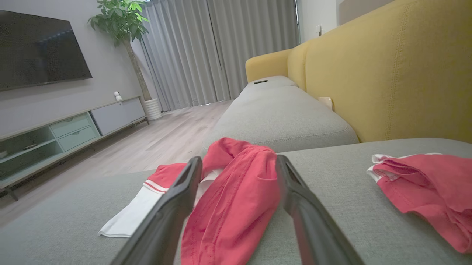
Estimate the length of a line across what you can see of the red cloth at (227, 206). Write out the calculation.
True size: about 9.0 cm
Opposite edges: (200, 199), (270, 217)
Apparent size = sqrt((270 - 200)^2 + (217 - 199)^2) = 72 px
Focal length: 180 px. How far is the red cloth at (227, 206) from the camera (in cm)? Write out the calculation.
Depth = focal length * true size / apparent size = 180 * 9.0 / 72 = 22.5 cm
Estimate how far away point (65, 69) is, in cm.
208.7
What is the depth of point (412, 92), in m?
0.43
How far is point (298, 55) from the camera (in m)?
1.61
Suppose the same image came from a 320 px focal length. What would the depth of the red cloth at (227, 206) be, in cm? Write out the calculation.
Depth = focal length * true size / apparent size = 320 * 9.0 / 72 = 40.0 cm
